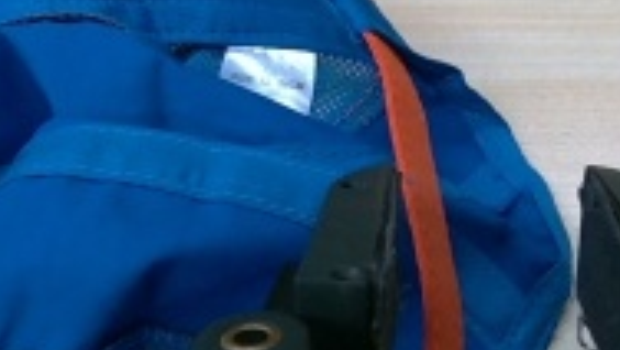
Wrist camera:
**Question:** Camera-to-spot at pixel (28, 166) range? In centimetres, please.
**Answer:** It's roughly 13.8 cm from the lens.

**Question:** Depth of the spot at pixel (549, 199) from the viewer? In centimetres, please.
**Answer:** That's 15.6 cm.

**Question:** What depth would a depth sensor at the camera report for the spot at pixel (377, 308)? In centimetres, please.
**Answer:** Its depth is about 7.5 cm.

